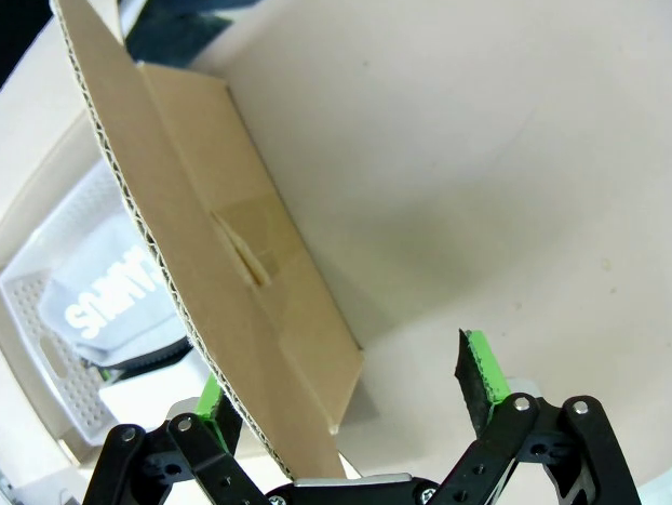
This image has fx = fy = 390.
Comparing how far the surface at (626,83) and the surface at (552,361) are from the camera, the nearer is the surface at (626,83).
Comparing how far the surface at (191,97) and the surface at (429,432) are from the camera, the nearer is the surface at (191,97).
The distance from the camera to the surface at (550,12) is 21.0 centimetres.
